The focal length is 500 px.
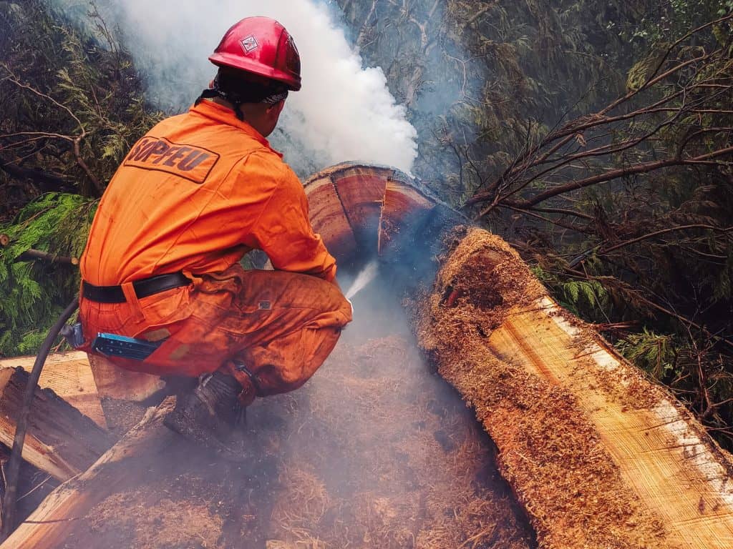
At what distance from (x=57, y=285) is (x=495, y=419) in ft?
10.9

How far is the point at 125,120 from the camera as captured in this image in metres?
4.82

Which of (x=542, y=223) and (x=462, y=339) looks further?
(x=542, y=223)

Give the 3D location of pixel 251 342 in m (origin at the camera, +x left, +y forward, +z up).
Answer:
(0.56, 2.45, -0.33)

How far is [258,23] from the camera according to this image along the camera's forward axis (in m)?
2.26

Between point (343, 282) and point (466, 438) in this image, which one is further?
point (343, 282)

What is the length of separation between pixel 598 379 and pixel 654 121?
4.16 meters

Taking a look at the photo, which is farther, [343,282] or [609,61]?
[609,61]

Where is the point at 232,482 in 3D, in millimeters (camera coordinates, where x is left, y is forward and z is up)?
(665, 2488, -1033)

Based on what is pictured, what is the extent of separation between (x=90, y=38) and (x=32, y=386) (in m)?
3.94

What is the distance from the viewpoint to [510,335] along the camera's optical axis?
8.32 feet

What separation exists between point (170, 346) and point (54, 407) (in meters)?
1.01

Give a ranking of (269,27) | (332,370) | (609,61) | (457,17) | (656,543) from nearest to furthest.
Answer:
(656,543) → (269,27) → (332,370) → (457,17) → (609,61)

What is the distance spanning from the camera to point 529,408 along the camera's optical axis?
7.30ft

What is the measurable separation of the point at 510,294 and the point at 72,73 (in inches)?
181

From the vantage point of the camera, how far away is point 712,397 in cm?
309

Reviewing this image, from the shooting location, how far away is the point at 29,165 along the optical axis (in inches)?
187

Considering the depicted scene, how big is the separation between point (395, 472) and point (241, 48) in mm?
2181

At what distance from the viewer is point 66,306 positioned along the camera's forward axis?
3.84m

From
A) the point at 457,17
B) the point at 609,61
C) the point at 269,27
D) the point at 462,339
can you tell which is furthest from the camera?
the point at 609,61

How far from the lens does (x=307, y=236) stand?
2.37 metres

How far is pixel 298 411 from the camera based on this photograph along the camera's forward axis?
2945mm

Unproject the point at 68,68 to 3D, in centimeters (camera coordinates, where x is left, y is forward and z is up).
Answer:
(273, 460, 188)
